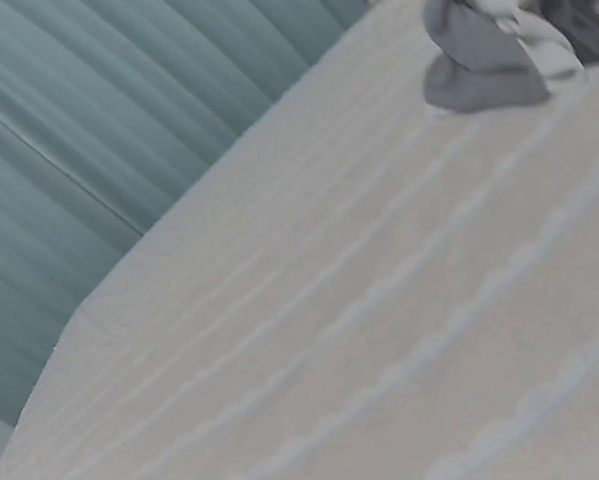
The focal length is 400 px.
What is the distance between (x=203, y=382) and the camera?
1.275ft

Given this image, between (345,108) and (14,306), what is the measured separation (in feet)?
5.99

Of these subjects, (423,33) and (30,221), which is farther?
(30,221)

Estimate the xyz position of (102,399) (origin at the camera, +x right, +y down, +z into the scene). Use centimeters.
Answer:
(-30.6, 24.8, 54.2)

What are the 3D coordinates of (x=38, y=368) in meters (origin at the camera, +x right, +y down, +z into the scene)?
(-1.406, 0.672, 1.785)

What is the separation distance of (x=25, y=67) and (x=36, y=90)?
4.08 inches

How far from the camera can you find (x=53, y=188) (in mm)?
1493

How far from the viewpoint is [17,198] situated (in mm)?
1464

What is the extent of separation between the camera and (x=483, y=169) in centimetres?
33.3

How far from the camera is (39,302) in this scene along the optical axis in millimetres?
1652

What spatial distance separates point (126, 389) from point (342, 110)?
57.7 cm

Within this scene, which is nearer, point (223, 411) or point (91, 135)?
point (223, 411)

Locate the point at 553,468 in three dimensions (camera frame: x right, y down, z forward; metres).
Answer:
(0.120, 0.095, 0.152)

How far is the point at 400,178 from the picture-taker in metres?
0.41

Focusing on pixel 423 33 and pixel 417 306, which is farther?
pixel 423 33

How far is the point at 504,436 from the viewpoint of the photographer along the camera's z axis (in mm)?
178

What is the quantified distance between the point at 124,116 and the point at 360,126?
3.981ft

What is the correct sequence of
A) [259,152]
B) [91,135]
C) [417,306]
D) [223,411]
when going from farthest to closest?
1. [91,135]
2. [259,152]
3. [223,411]
4. [417,306]

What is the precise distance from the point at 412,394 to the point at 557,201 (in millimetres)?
161

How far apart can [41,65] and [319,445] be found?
1685mm

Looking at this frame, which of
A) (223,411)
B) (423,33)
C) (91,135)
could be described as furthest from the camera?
(91,135)

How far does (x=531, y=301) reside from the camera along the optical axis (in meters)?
0.22

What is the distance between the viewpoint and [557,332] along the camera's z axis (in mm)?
199
